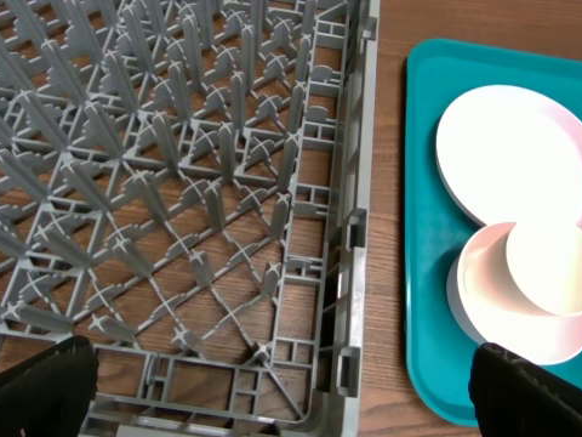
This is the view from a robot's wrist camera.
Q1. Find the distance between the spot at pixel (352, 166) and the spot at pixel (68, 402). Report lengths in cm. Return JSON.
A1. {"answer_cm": 27.0}

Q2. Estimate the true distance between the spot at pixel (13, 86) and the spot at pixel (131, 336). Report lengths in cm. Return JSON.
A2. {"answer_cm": 26.7}

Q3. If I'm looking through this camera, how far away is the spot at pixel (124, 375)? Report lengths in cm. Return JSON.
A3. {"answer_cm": 30.9}

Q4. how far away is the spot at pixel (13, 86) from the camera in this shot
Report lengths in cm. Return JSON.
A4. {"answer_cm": 37.0}

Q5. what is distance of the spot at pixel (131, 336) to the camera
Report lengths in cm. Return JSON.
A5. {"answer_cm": 30.7}

